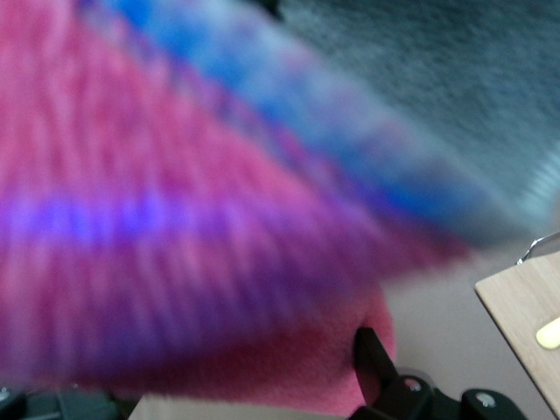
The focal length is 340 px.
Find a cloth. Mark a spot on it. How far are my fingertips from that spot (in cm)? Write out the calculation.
Where the fingertips would meet: pixel (259, 334), depth ≈ 16.4 cm
Cloth: pixel (214, 194), depth ≈ 12.6 cm
Forward = object depth − fingertip depth = 12.6 − 16.4 = -3.8 cm
Right of the fingertips ≈ -1.4 cm
Down from the fingertips ≈ -6.6 cm
Total distance = √(forward² + right² + down²) = √((-3.8)² + (-1.4)² + (-6.6)²) = 7.7 cm
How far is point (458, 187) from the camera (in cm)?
14.5
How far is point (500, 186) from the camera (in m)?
0.146
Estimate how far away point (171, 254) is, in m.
0.122
